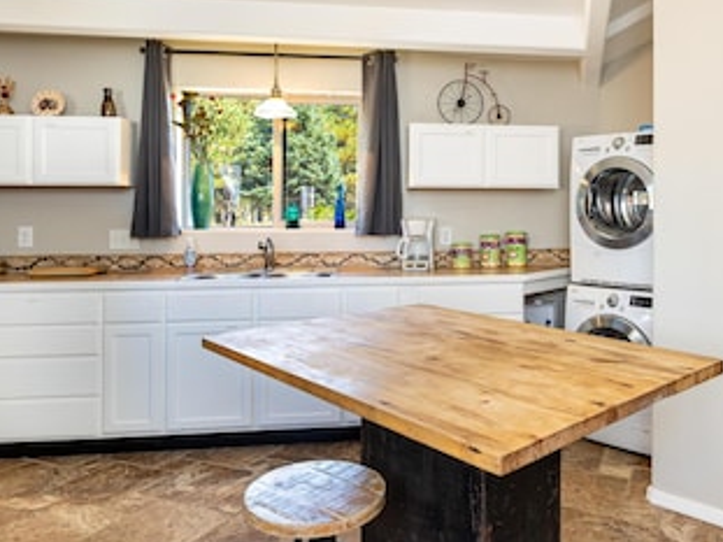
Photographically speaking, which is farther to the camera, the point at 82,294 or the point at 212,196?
the point at 212,196

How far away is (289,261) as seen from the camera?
4369 millimetres

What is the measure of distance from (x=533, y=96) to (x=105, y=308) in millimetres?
3008

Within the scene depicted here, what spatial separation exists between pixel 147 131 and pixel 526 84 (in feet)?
8.26

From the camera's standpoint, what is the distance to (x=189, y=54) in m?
4.25

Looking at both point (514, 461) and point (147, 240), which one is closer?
point (514, 461)

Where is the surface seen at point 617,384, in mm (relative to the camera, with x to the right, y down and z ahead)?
(655, 286, 1624)

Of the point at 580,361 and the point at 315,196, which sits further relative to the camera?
the point at 315,196

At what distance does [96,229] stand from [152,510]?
1.90 meters

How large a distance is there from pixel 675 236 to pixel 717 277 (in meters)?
0.25

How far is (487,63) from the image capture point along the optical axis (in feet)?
14.3

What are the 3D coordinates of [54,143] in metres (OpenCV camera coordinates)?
(-1.72, -0.75, 3.91)

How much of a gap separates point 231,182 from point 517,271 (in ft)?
6.59

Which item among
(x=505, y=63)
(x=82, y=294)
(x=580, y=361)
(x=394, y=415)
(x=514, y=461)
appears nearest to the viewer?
(x=514, y=461)

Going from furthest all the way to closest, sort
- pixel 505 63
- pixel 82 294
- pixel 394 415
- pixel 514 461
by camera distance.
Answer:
1. pixel 505 63
2. pixel 82 294
3. pixel 394 415
4. pixel 514 461

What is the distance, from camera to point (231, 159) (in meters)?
4.52

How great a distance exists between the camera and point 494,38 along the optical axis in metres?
3.80

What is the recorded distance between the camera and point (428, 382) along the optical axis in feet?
5.64

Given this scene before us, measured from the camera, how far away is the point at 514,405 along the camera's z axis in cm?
152

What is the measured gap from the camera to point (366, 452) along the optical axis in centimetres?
221

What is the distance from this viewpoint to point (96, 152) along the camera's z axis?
3940mm

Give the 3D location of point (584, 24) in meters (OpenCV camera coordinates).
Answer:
(1.35, -1.49, 3.67)

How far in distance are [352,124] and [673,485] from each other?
2.97m
